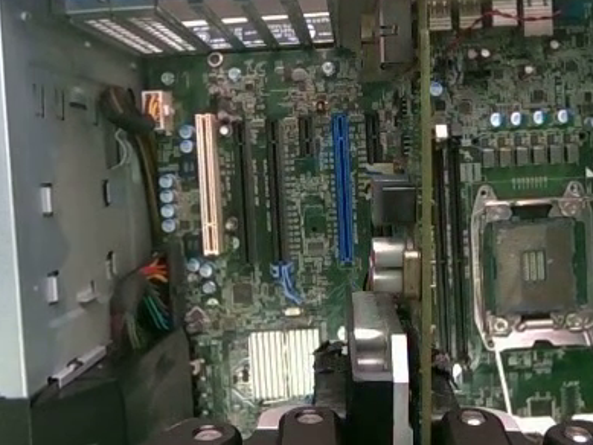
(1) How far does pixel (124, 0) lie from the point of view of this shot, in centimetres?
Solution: 26.8 centimetres
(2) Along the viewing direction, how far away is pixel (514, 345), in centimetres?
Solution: 36.1 centimetres
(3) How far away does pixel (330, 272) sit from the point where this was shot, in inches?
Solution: 14.9 inches
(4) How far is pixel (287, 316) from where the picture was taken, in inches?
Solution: 15.1 inches
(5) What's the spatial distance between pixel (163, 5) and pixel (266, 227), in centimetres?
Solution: 15.3 centimetres
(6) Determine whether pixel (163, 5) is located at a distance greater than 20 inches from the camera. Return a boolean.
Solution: false
